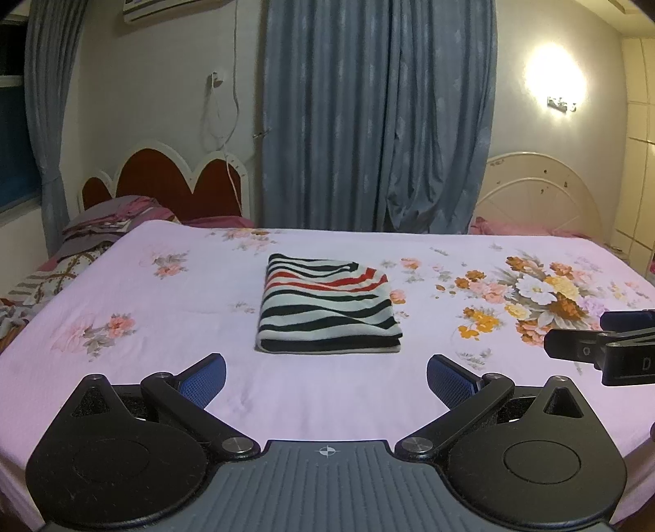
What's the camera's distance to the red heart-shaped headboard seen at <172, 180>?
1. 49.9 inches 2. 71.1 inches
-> 2
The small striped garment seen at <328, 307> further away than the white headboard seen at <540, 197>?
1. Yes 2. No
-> 2
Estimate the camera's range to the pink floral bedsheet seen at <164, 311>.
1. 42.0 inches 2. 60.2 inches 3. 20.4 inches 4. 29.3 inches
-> 3
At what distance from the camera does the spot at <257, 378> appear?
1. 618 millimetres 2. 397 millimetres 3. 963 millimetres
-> 2
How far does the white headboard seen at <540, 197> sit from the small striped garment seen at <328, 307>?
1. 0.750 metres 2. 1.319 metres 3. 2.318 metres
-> 3
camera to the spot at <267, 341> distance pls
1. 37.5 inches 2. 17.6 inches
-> 2
